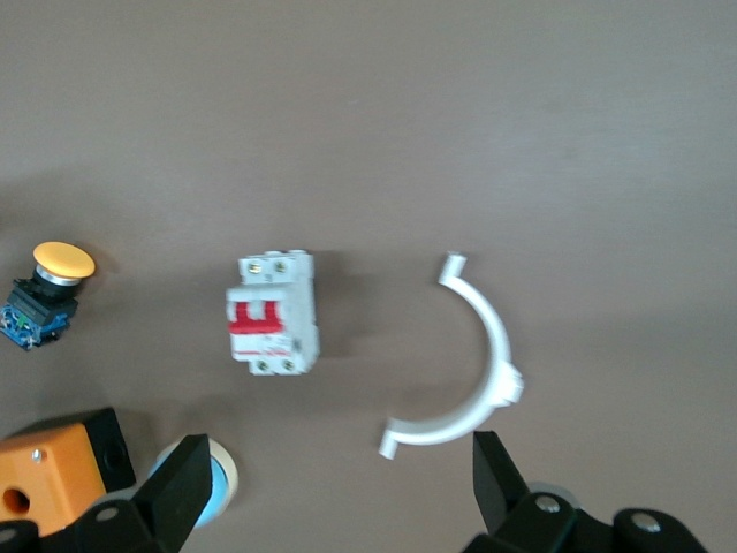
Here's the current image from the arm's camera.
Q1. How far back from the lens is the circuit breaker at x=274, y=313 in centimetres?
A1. 26.1cm.

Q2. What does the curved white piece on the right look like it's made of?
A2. It seems to be made of plastic.

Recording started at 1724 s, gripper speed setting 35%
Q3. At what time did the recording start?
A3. At 1724 s

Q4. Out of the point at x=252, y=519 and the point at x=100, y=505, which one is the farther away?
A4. The point at x=252, y=519.

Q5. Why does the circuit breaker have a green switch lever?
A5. The lever on the circuit breaker is actually red, not green.

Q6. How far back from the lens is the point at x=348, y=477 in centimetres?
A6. 33.7cm.

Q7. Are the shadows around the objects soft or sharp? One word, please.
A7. Soft

